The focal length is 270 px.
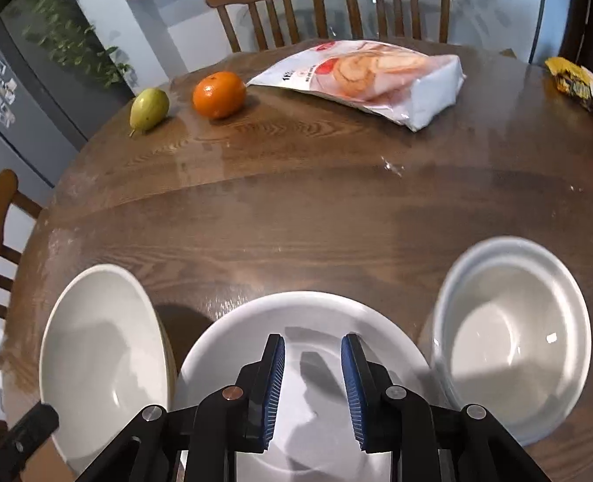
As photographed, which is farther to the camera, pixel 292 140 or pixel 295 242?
pixel 292 140

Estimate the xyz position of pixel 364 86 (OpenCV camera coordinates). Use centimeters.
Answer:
(5.5, -13.3, 19.8)

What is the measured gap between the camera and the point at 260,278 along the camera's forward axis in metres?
0.18

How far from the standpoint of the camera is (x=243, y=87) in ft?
0.88

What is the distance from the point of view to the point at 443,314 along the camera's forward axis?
8.3 centimetres

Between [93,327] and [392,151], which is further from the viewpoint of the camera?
[392,151]

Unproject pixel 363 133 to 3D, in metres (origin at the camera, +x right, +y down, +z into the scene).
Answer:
(0.058, -0.098, 0.225)

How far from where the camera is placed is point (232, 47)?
32.96 inches

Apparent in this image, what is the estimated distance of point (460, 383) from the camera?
11.2cm

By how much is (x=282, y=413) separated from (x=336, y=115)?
0.26 m

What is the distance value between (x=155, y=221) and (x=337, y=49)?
0.997ft

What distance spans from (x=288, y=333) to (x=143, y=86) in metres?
1.43

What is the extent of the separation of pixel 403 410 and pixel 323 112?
0.26 metres

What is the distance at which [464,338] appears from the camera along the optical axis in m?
0.12

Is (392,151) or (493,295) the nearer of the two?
(493,295)

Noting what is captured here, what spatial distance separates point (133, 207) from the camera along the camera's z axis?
250 millimetres

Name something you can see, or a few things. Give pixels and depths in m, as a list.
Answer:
- large white ceramic bowl [102,358]: 0.154 m

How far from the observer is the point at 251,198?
0.21 metres
